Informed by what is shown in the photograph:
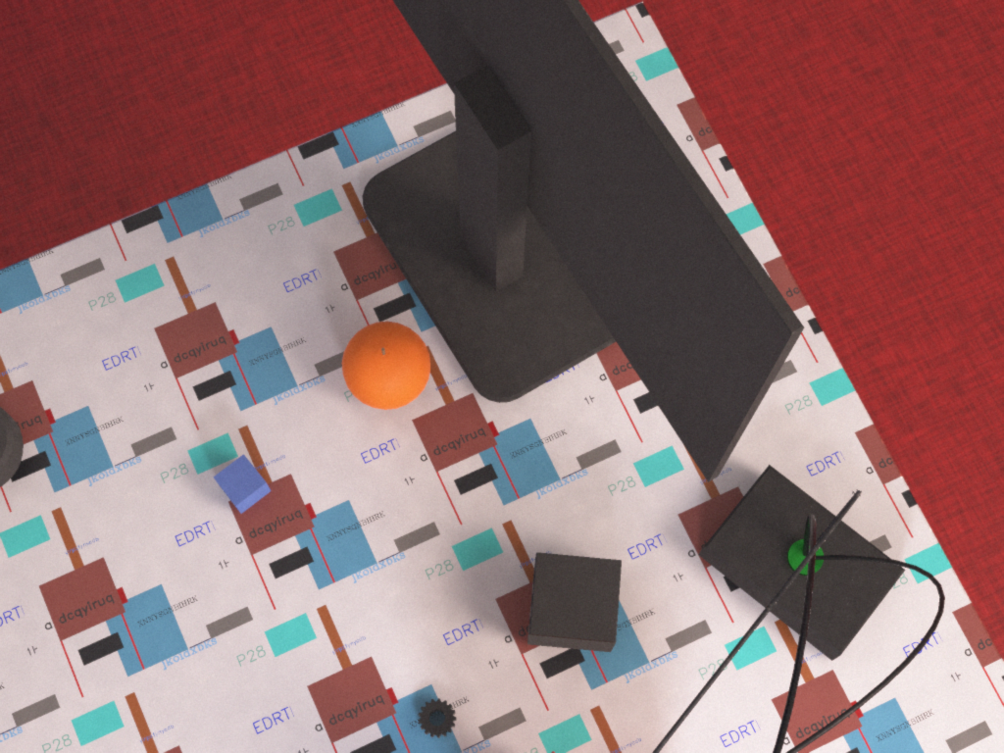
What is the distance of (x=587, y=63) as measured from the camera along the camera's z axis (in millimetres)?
884

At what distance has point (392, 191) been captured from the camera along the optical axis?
1338 millimetres

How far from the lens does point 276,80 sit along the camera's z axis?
2.146m

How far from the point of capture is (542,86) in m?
0.986

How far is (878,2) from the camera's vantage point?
218.5 cm

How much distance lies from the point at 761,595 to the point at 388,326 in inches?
13.56

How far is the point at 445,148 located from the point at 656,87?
18.5 centimetres

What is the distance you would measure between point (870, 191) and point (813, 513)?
0.962m

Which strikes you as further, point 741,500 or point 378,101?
point 378,101

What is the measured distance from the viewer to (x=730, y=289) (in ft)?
2.838

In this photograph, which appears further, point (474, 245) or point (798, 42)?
point (798, 42)

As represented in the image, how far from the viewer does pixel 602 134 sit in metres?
0.928

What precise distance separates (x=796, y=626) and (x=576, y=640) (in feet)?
0.552

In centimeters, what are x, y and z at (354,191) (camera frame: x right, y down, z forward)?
(-12.0, -15.1, 134.9)

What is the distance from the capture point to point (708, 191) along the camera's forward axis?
838mm

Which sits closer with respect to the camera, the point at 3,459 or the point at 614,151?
the point at 614,151

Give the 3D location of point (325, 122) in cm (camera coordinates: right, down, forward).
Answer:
(-22.8, -32.8, 213.0)
